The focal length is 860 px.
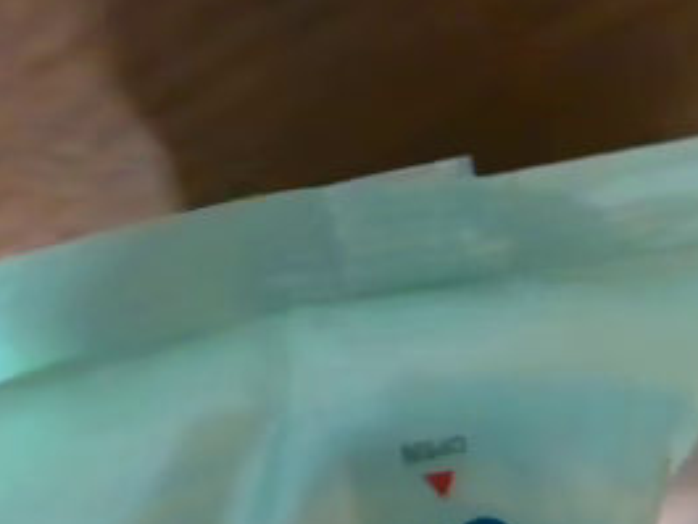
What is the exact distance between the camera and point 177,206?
3.89 inches

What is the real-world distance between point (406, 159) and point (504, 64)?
14mm

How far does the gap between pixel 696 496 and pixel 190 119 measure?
73mm

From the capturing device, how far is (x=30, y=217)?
102 millimetres

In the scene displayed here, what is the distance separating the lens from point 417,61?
0.09 m

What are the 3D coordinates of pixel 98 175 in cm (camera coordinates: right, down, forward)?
(-2.8, -0.9, 9.9)

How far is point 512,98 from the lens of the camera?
0.09 metres

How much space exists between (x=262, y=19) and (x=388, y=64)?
14 millimetres

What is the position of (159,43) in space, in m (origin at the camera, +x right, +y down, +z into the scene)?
(-0.020, -0.023, 0.095)

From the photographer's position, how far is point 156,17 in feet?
0.31

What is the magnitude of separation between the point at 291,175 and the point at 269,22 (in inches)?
0.63

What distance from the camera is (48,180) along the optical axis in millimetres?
100

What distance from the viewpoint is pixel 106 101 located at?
97 mm

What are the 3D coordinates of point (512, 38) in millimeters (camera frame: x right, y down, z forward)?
(17, -23, 89)

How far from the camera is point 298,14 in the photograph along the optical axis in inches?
3.61

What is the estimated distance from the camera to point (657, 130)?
89 mm

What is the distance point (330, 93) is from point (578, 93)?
0.086 ft

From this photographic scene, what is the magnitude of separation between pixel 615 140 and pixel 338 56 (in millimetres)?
30
